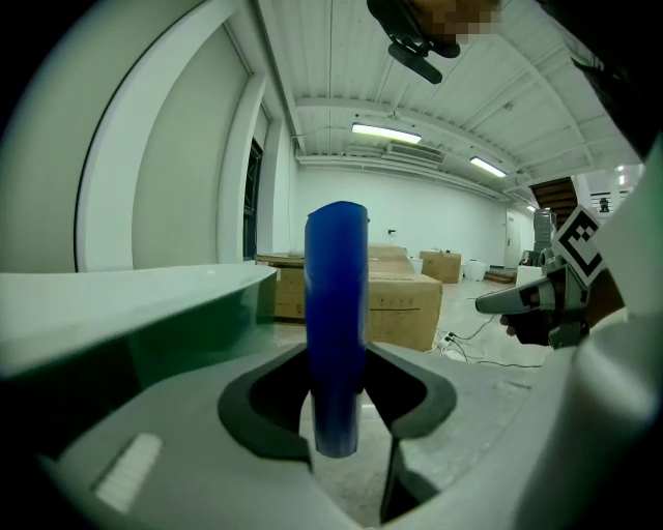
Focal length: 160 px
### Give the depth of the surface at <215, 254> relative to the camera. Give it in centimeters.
109.5 cm.

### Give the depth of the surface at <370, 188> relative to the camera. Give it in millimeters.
3225 mm.

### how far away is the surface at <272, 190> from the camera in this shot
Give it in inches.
72.3 in.

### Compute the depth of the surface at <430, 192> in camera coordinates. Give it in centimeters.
323.1 cm.

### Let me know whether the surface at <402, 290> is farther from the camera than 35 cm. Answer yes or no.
Yes.

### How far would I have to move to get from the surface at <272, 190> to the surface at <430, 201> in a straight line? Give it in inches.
137.6 in.

